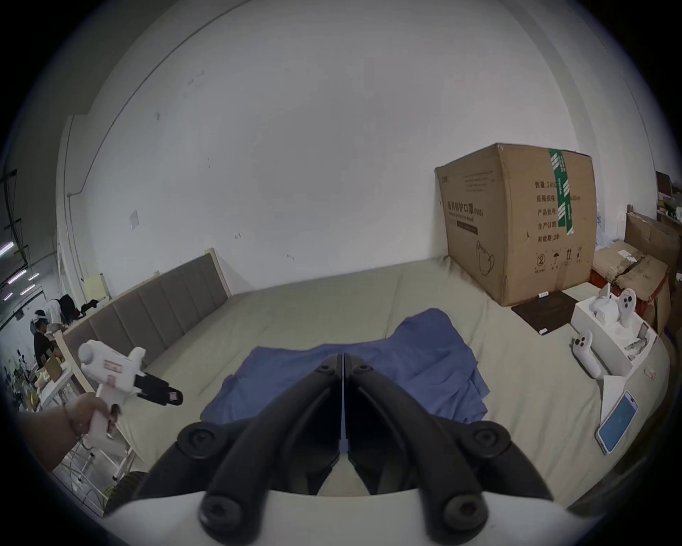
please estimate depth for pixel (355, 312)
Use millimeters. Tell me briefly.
Looks like 736 mm.

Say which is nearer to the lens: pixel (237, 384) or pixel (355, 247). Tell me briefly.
Pixel (237, 384), it seems.

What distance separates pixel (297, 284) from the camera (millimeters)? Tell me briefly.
Its depth is about 1209 mm.

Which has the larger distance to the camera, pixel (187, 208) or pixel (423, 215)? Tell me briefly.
Pixel (187, 208) lies farther out.

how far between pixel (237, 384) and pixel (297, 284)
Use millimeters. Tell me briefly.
roughly 773 mm

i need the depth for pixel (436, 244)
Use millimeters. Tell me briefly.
About 1067 mm from the camera.

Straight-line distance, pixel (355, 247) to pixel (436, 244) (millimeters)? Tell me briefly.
Roughly 474 mm.

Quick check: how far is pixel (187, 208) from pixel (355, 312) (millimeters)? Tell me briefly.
Just about 1459 mm.

